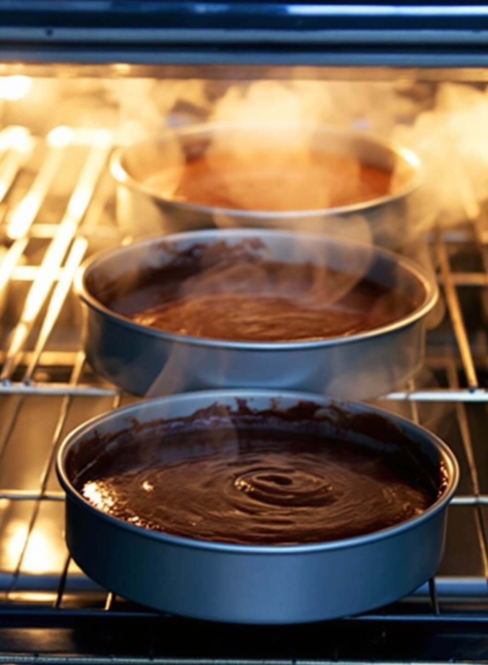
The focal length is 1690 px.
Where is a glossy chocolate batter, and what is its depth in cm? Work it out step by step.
Position in the image: (257, 479)
Endpoints: (73, 474), (443, 481)
Size in the image = sqrt((443 - 73)**2 + (481 - 474)**2) = 370 px
Actual size ~ 23.3 cm
Distance = focal length * actual size / size in the image = 1690 * 23.3 / 370 = 106.4 cm
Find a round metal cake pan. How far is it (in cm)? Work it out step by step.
Position in the image: (257, 566)
Endpoints: (67, 527), (443, 540)
Size in the image = sqrt((443 - 67)**2 + (540 - 527)**2) = 376 px
Actual size ~ 20.8 cm
Distance = focal length * actual size / size in the image = 1690 * 20.8 / 376 = 93.5 cm
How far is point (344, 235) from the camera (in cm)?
136.6
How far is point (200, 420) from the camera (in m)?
1.125
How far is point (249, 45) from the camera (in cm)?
91.2
